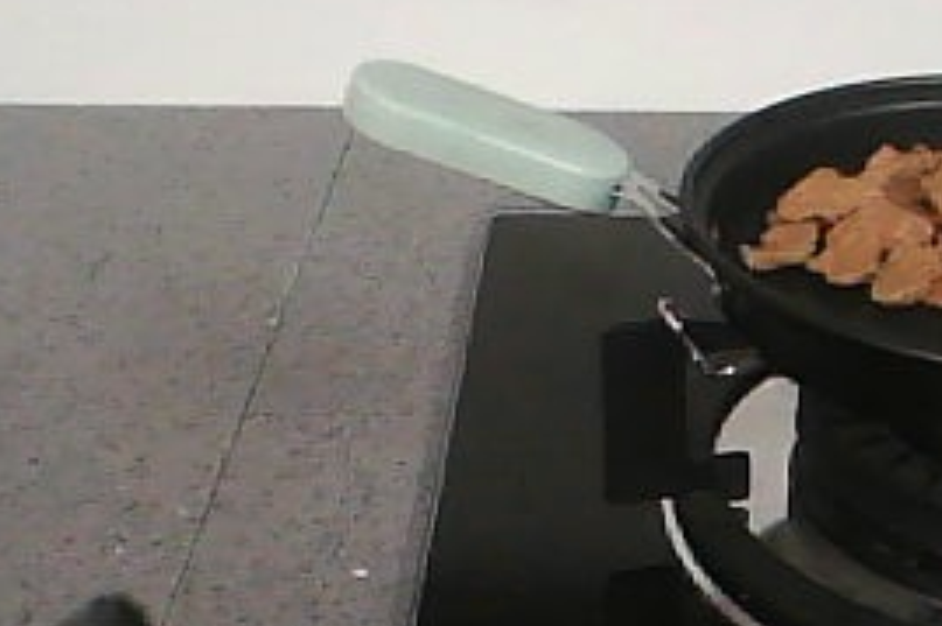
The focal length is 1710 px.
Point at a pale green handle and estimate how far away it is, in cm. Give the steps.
Pixel: (407, 106)
Endpoints: (347, 87), (622, 182)
Span in the image = sqrt((622 - 347)**2 + (182 - 87)**2) = 291 px
Real span ~ 6.3 cm
Depth = focal length * real span / span in the image = 1710 * 6.3 / 291 = 37.0 cm
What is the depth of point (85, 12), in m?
0.662
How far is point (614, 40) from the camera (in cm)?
67.1
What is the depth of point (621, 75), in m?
0.678
